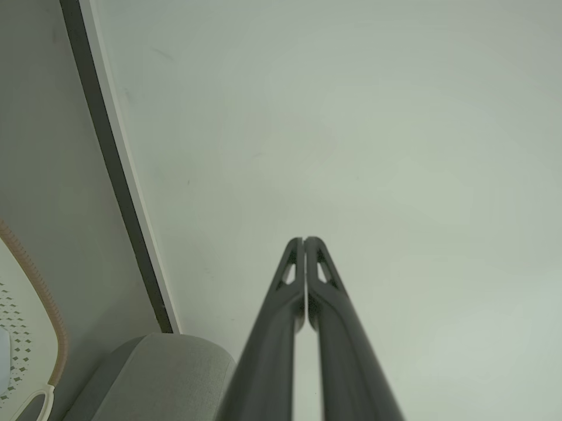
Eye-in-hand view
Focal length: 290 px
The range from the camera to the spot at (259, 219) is 74.6 cm.
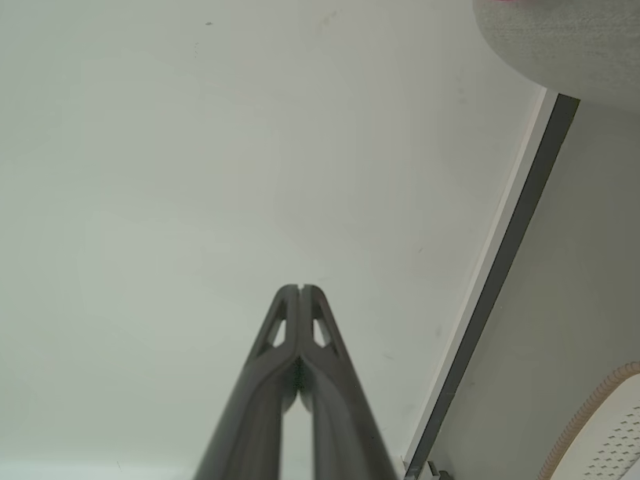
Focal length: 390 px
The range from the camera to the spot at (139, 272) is 70.9 cm.
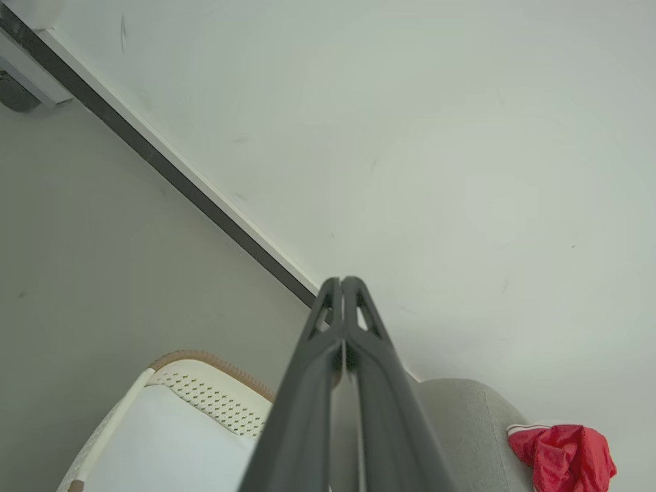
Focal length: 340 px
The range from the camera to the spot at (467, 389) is 63.1 cm.
